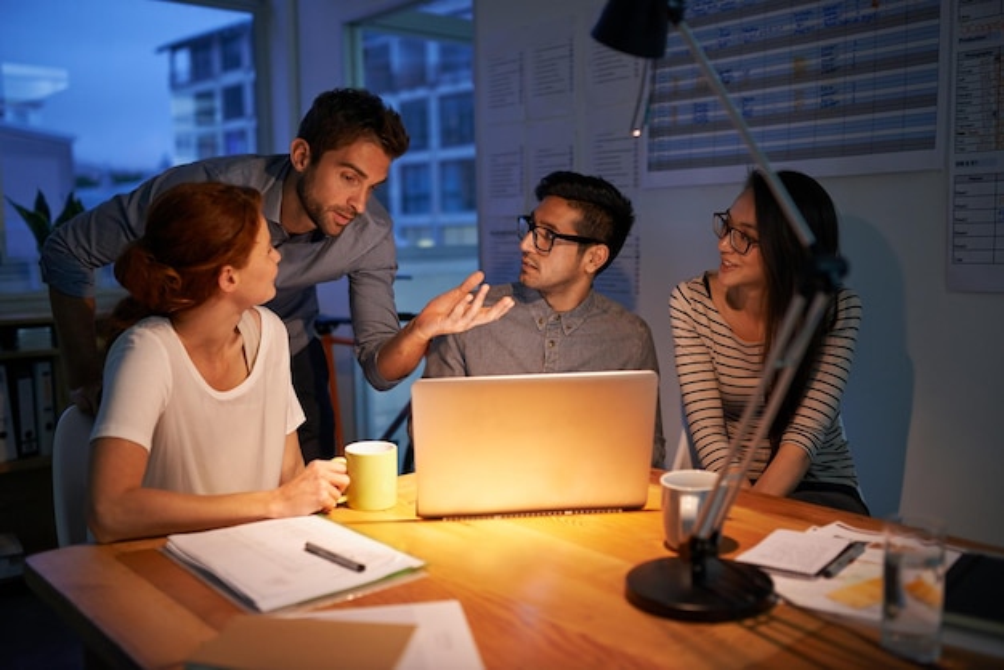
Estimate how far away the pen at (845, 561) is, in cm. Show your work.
Edge pixels: (825, 578), (863, 541)
True span across the view: about 7.6 cm
Apparent span = sqrt((863 - 825)^2 + (578 - 541)^2) = 53 px
Focal length: about 950 px
Depth = focal length * true span / apparent span = 950 * 7.6 / 53 = 136.2 cm
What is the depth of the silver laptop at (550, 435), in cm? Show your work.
Edge pixels: (414, 447), (655, 438)
True span across the view: about 39.1 cm
Apparent span = sqrt((655 - 414)^2 + (447 - 438)^2) = 241 px
Depth = focal length * true span / apparent span = 950 * 39.1 / 241 = 154.1 cm
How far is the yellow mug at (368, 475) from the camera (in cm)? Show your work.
Edge pixels: (371, 440), (371, 511)
True span across the view: about 12.2 cm
Apparent span = 511 - 440 = 71 px
Depth = focal length * true span / apparent span = 950 * 12.2 / 71 = 163.2 cm
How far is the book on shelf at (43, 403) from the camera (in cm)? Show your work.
Edge pixels: (43, 361), (48, 455)
True span across the view: about 34.8 cm
Apparent span = sqrt((48 - 43)^2 + (455 - 361)^2) = 94 px
Depth = focal length * true span / apparent span = 950 * 34.8 / 94 = 351.7 cm
